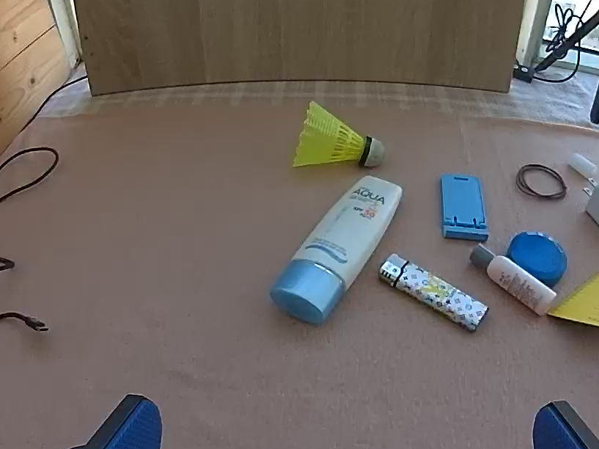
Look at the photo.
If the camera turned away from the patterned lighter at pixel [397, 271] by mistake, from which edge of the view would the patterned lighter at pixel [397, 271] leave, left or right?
Right.
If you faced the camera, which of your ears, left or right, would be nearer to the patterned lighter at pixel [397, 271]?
Left.
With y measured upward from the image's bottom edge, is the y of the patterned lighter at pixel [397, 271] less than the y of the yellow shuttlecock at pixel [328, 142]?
Yes.
